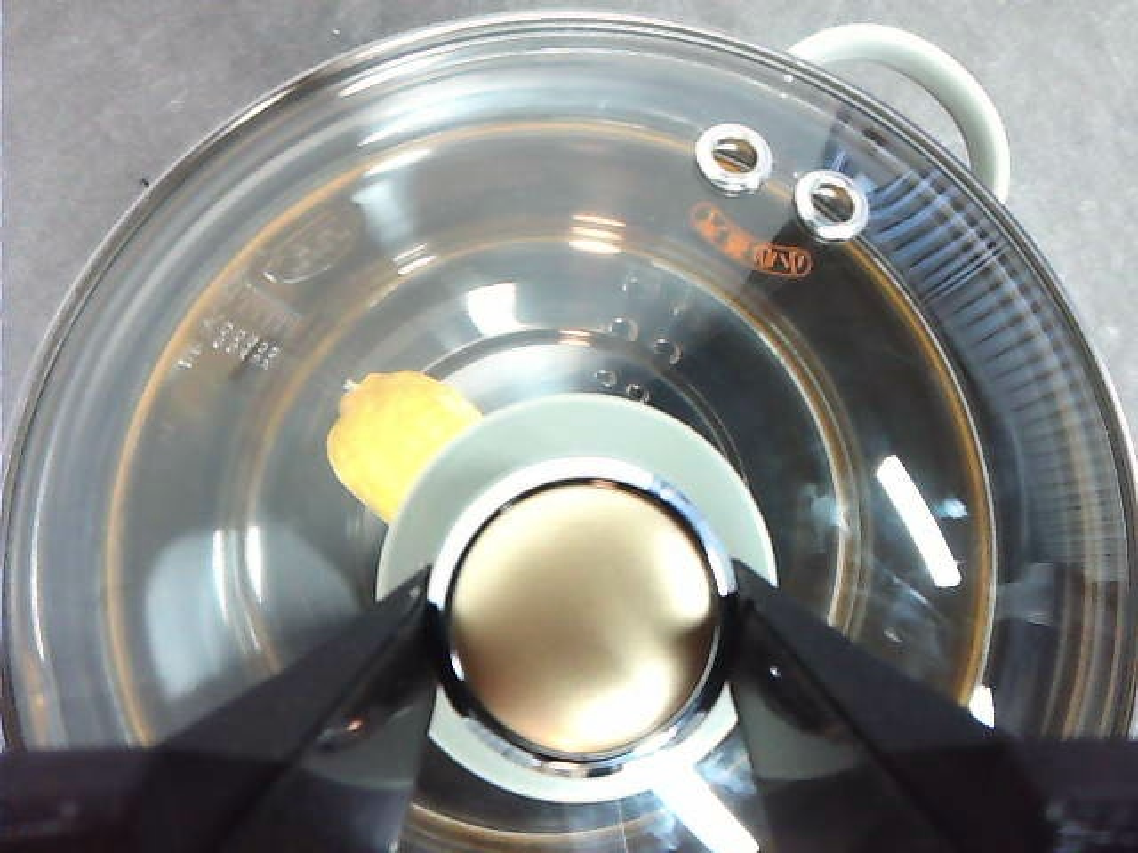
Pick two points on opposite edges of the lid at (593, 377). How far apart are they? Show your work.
Real size ≈ 22.0 cm
Endpoints: (38, 383), (1099, 373)
Size in pixels = √((1099 - 38)² + (383 - 373)²) = 1061 px
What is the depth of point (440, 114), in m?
0.183
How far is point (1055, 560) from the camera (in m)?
0.183
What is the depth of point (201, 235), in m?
0.172
